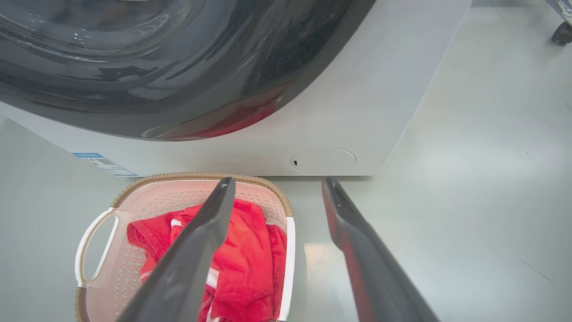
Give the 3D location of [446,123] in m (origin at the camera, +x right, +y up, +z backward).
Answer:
(0.343, 0.118, -0.463)

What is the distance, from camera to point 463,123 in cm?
45.5

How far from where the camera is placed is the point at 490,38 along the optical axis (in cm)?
54.0

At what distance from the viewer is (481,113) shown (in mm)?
456

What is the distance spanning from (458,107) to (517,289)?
0.364 meters

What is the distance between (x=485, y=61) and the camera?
51.3 cm

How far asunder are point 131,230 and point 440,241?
1.616 ft

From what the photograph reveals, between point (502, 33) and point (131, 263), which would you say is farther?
point (502, 33)

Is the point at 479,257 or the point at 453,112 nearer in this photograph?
the point at 479,257

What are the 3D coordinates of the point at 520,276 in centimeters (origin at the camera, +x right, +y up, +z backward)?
(35.9, -15.0, -31.8)

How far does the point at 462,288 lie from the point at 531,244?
0.447 ft

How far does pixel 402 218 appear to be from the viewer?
39.8 centimetres

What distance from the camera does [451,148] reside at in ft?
1.431

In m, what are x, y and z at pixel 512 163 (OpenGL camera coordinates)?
(0.423, 0.027, -0.396)

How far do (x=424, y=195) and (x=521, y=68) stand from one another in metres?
0.417

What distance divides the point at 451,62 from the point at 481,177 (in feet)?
1.051

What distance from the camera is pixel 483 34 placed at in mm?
549

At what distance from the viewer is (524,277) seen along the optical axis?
316 millimetres

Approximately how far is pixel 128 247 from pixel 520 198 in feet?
2.115

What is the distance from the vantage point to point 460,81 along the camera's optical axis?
0.502 meters
